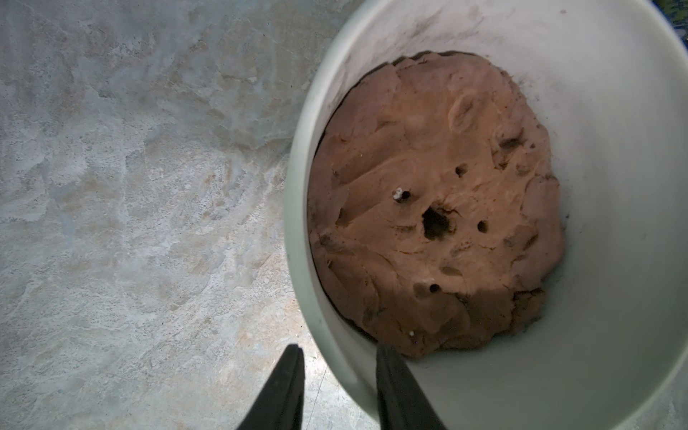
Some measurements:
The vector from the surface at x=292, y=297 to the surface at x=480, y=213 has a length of 19 centimetres.
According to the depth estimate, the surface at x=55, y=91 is 23 centimetres from the camera.
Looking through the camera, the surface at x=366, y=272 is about 15 centimetres away.
